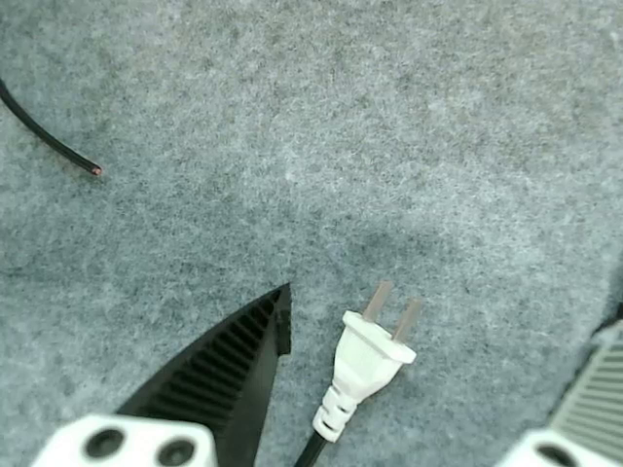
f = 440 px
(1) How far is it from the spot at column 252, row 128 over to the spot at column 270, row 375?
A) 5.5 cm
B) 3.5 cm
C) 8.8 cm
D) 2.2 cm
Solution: C
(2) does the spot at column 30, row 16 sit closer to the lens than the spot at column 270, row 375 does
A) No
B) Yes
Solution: A
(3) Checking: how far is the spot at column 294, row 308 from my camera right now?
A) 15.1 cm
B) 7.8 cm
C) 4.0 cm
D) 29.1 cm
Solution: A
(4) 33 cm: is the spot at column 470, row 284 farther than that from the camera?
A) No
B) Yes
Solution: A
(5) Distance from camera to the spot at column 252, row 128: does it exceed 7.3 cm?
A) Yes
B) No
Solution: A
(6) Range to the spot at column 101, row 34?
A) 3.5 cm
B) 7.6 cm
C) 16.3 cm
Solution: C
